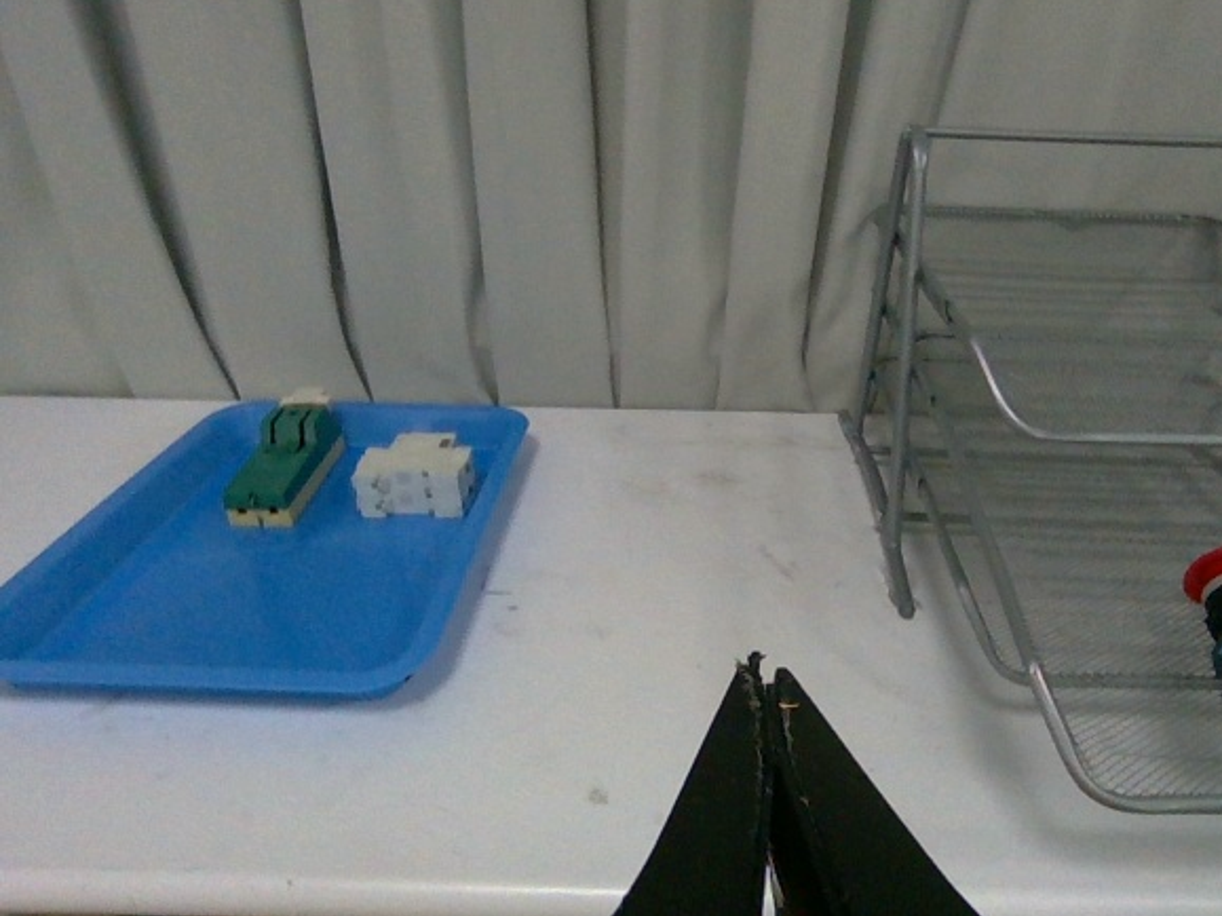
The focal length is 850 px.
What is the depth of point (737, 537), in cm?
59.7
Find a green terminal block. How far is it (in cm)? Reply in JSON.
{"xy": [269, 492], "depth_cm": 59.4}
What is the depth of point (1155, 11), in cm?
57.5
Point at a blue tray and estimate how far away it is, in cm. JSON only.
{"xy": [157, 598], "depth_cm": 52.9}
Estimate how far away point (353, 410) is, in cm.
70.5
